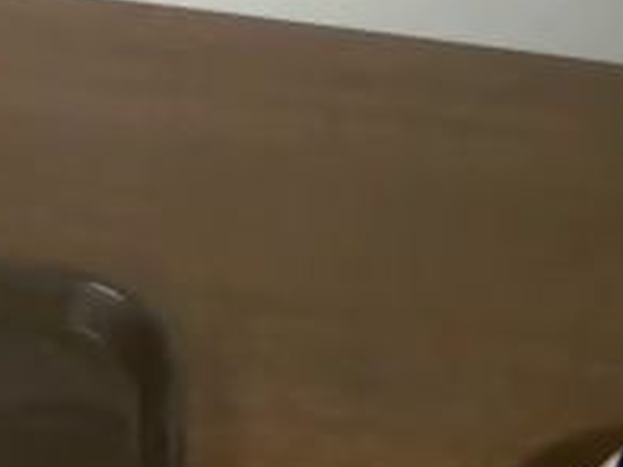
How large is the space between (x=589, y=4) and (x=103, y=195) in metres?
0.35

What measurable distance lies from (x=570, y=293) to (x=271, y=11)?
27.1 cm

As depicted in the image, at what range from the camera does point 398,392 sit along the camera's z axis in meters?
0.38

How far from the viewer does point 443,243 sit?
45.7cm

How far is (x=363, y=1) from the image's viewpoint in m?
0.63

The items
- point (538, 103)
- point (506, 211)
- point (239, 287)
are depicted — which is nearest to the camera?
point (239, 287)

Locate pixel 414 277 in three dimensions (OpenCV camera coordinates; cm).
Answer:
(3.9, 1.7, 43.2)

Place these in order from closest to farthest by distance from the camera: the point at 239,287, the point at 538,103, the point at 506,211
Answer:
1. the point at 239,287
2. the point at 506,211
3. the point at 538,103

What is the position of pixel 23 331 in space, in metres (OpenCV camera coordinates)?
(-0.100, 0.035, 0.353)

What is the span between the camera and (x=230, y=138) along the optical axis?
1.628 ft

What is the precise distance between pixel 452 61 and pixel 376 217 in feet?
0.63

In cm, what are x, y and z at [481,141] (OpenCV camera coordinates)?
(8.2, -4.8, 54.2)

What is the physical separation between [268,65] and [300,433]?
275mm

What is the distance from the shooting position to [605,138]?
572 mm

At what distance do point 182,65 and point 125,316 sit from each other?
229 mm

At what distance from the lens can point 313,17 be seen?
63.1 cm

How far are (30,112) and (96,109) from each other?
34 millimetres

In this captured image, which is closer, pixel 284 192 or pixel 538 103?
pixel 284 192

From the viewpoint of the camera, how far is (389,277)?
42.9 centimetres

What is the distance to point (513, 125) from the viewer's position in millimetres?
562

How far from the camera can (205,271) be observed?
1.335ft

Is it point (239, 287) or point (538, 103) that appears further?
point (538, 103)

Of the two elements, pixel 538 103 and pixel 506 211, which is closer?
pixel 506 211
